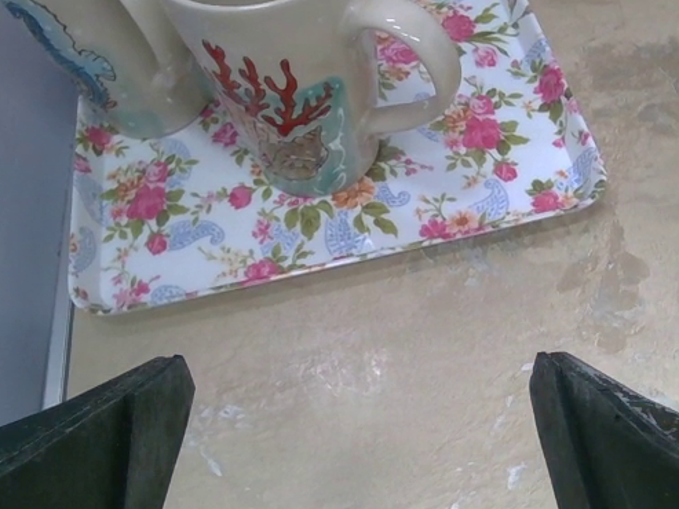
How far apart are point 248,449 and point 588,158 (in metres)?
0.23

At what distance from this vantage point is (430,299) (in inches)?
12.10

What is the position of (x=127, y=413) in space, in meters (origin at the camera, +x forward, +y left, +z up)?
(0.118, 0.041, -0.031)

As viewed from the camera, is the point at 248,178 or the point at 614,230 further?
the point at 248,178

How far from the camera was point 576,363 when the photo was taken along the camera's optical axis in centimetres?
12.6

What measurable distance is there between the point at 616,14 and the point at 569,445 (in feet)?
1.17

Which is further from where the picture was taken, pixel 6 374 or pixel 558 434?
pixel 6 374

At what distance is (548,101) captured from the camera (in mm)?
349

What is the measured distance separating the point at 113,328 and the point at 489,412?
20.5 centimetres

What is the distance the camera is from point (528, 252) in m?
0.31

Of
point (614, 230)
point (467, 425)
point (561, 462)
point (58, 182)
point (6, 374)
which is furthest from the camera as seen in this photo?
point (58, 182)

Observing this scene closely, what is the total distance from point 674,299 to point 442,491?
0.495 feet

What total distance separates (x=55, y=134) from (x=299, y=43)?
27.5 cm

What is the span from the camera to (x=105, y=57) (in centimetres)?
32.3

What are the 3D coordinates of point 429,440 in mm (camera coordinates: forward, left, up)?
(273, -42, -88)

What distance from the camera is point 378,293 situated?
0.31m

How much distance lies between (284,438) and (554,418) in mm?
179

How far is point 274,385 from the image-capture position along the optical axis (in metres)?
0.30

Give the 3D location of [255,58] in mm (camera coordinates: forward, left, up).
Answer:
(242, 33, 78)

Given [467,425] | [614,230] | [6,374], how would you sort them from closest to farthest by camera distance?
[467,425], [614,230], [6,374]

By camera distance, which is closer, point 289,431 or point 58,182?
point 289,431

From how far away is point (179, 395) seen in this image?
0.478 feet

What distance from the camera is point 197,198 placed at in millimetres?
359
